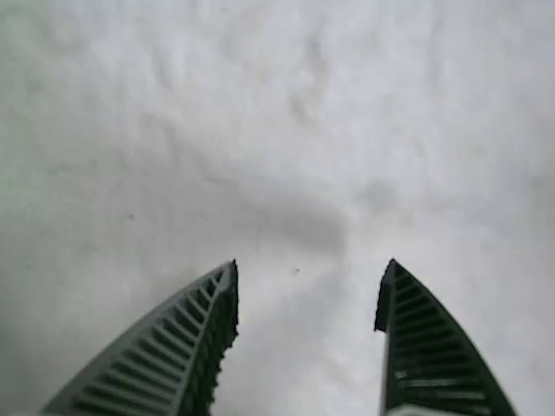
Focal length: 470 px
<question>Give me the range from the camera to the spot at (179,281). (Unit: meters) No need to be exact.</question>
<answer>0.15 metres</answer>
<question>Which of the spot at (362,292) or the spot at (207,355) is the shorter distance from the camera?</question>
<answer>the spot at (207,355)</answer>
<question>How far is the spot at (3,60) from me, looking through this camera? (Unit: meters) No need to be exact.</question>
<answer>0.13 metres</answer>
